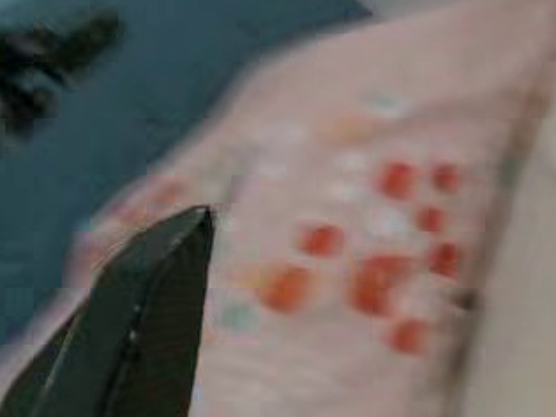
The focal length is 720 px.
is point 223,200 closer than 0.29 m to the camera Nope.
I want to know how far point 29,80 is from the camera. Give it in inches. Approx. 16.4 in.
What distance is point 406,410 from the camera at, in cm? Approx. 40.8 cm.
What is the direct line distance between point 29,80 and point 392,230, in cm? Approx. 25.1 cm.
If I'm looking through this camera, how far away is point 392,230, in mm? Approx. 499 mm.
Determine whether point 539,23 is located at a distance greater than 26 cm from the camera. Yep.
